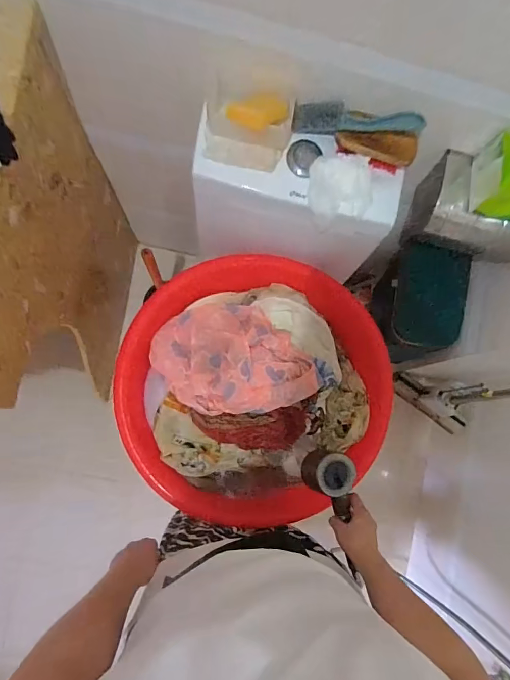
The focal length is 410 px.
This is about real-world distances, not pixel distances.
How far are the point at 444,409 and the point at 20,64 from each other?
116.2 cm

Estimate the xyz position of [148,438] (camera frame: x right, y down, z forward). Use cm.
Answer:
(-20.7, 20.0, 78.9)

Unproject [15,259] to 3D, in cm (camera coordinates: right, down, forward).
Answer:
(-38.0, -11.8, 70.5)

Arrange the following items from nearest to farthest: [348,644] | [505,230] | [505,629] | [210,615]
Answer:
[348,644] < [210,615] < [505,230] < [505,629]

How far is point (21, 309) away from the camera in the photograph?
742mm

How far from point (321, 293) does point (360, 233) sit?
0.134 metres

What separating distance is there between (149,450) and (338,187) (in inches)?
22.88

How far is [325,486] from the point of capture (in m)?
0.626

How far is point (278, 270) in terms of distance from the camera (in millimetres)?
870

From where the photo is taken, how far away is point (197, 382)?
30.73 inches

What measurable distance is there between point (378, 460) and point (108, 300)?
1.111m

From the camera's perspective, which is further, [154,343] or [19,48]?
[154,343]

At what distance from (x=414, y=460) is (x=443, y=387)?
396 millimetres

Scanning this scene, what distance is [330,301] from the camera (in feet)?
2.851

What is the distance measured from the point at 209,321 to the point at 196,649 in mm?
643

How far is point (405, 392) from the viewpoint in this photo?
4.062 feet

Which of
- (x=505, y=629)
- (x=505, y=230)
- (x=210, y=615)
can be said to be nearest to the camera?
(x=210, y=615)

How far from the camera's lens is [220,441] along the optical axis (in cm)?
76.0

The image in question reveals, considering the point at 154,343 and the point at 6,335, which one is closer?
the point at 6,335

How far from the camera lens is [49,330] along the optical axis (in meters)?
0.882

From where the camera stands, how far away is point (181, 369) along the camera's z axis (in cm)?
78.7

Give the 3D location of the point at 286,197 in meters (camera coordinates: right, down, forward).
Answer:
(0.056, -0.225, 0.725)

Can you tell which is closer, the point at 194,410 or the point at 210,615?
the point at 210,615
